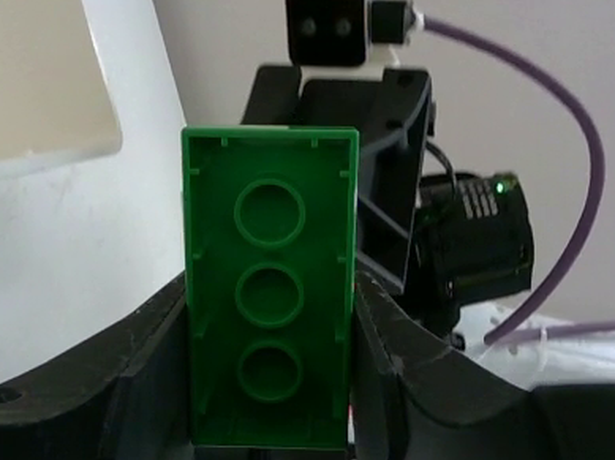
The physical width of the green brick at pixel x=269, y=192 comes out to 31 mm.
